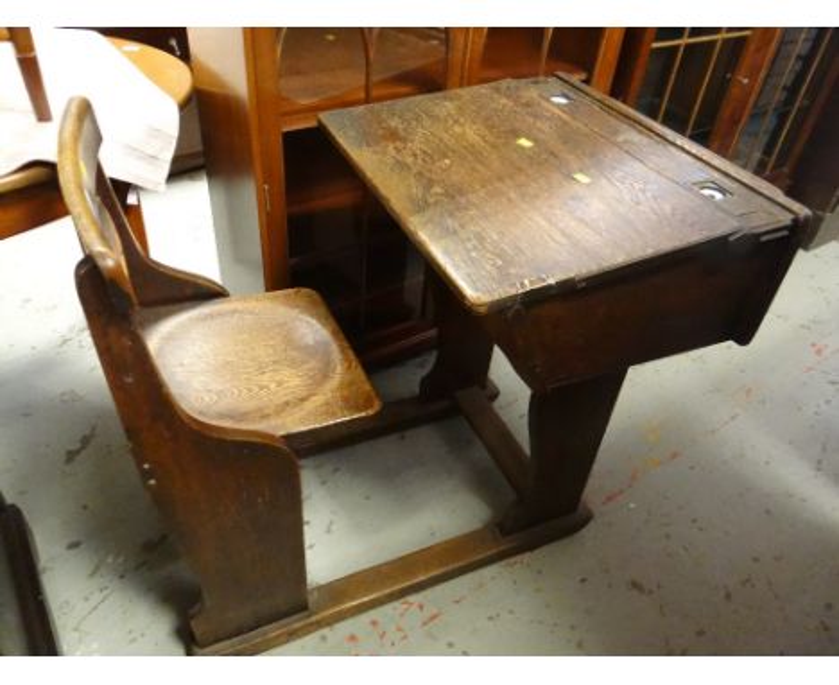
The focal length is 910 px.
distance from camera to the desk foot rail at (398, 580) in meters? Format: JSON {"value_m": 1.49}
Give the depth of the wooden desk lid relative to the camera. (in meters) Format: JSON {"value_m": 1.28}
The wooden cabinet at (314, 182) is how far from the camera in meters? Format: JSON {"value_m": 1.67}
Need depth of the wooden desk leg at (563, 447) from the camera. (in meters) Format: JSON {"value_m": 1.45}
Need depth of the spot at pixel (601, 327) from the camera. (in meters) Format: JSON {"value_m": 1.19}
For this image, determine the depth of the spot at pixel (162, 280). (in meters) Format: JSON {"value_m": 1.40}
For the spot at pixel (359, 562) and the spot at pixel (420, 329), which is farther from the camera? Format: JSON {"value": "spot at pixel (420, 329)"}
Measure the spot at pixel (420, 329) to the desk foot rail at (398, 580), straight line. (in meters) Format: JSON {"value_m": 0.62}
